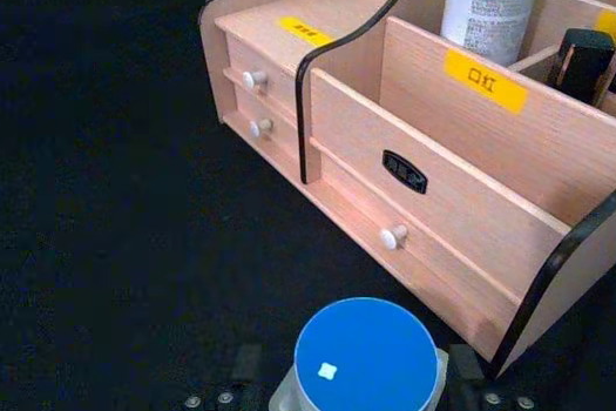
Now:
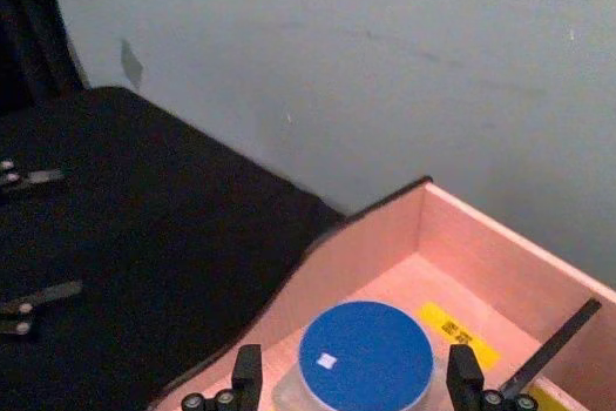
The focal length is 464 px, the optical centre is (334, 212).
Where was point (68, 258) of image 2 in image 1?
[112, 21]
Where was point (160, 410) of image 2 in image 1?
[208, 13]
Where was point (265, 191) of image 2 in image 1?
out of view
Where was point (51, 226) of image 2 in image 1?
[93, 5]
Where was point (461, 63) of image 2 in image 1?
out of view
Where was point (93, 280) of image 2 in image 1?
[134, 32]
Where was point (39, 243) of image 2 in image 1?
[86, 14]
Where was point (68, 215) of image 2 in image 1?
[107, 0]
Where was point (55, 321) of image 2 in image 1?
[108, 51]
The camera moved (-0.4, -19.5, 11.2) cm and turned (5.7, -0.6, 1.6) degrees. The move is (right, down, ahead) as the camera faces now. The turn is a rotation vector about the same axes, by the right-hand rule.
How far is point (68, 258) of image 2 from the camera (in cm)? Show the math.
Match in image 1: (112, 21)
Lens distortion: small
With the camera's turn undone = (112, 21) rotated by (-5.7, 0.6, -1.6) degrees = (121, 80)
Disparity in y = 80 − 258 = -178 px
Pixels from centre = 80 − 212 = -132 px
Depth = (focal length × move down − pixels from centre × move ahead) ÷ disparity = (464 × (-19.5) − (-132) × 11.2) ÷ (-178) = (-9048 − (-1478.4)) ÷ (-178) = -7569.6 ÷ (-178) = 42.5 cm
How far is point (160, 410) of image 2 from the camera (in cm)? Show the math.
Match in image 1: (208, 13)
Lens distortion: small
With the camera's turn undone = (208, 13) rotated by (-5.7, 0.6, -1.6) degrees = (213, 69)
Disparity in y = 69 − 410 = -341 px
Pixels from centre = 69 − 212 = -143 px
Depth = (focal length × move down − pixels from centre × move ahead) ÷ disparity = (464 × (-19.5) − (-143) × 11.2) ÷ (-341) = (-9048 − (-1601.6)) ÷ (-341) = -7446.4 ÷ (-341) = 21.8 cm
